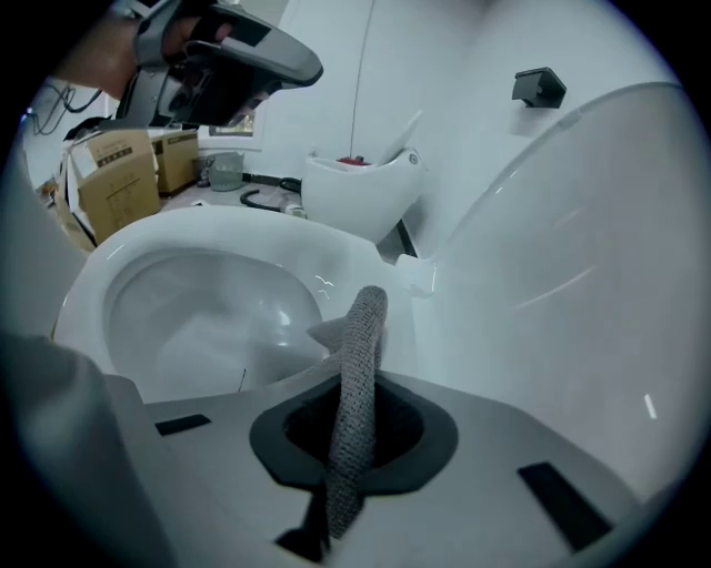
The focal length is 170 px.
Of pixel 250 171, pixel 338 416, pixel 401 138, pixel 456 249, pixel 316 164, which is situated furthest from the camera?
pixel 250 171

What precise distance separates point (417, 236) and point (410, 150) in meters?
0.58

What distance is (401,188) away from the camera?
749 millimetres

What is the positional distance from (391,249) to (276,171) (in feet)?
4.59

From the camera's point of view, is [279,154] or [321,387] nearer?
[321,387]

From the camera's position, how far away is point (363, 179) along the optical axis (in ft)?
2.41

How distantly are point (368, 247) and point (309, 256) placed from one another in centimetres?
8.2

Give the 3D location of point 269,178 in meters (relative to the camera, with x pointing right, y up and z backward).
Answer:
(-0.925, 1.105, -1.407)

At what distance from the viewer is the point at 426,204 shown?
1.09 m

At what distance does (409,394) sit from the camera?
72 mm

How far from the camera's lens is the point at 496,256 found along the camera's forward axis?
0.15 meters

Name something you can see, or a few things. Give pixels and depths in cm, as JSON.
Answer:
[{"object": "toilet seat", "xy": [211, 227], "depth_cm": 19.1}]

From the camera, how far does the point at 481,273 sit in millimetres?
173

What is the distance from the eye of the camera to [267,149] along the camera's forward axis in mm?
1233

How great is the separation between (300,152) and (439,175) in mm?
1257

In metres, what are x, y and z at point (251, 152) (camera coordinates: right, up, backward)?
(-1.082, 1.335, -1.228)

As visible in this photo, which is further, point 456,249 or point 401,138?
point 401,138

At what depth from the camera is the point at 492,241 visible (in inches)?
6.34
